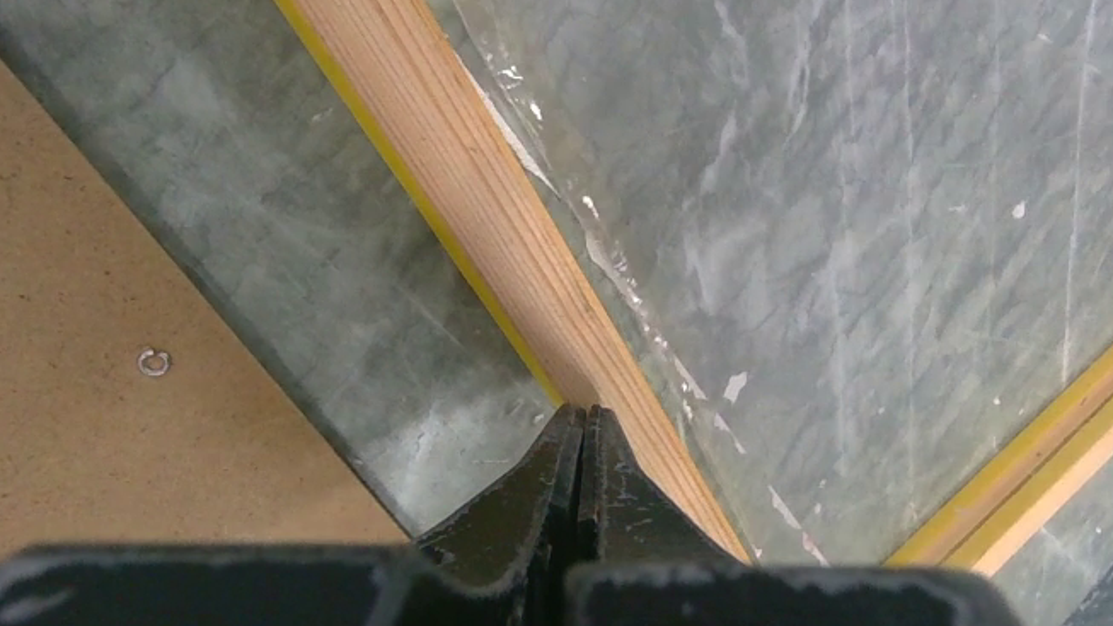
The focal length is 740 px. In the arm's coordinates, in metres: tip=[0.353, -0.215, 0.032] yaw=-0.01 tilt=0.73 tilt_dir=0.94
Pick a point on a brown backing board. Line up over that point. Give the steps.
Brown backing board: pixel (60, 447)
Where the gripper would land: (559, 392)
Gap right in the picture ~ -0.090 m
Gap up in the picture ~ 0.006 m (as if seen from straight overhead; perspective puts the point's pixel below the landing spot)
Picture right, in the arm's axes = (cos(yaw), sin(yaw)) = (cos(-0.01), sin(-0.01)) = (1.000, -0.010)
Picture up, in the arm's axes = (-sin(yaw), cos(yaw)) = (0.010, 1.000)
Move = gap right * picture right + gap up * picture up = -0.090 * (1.000, -0.010) + 0.006 * (0.010, 1.000) = (-0.090, 0.007) m
Target = tip + move = (0.353, -0.215) + (-0.090, 0.007) = (0.263, -0.208) m
Length of the move = sqrt((-0.090)**2 + 0.007**2) = 0.090 m
Lined up already (within 0.02 m)? 0.090 >= 0.02, so no
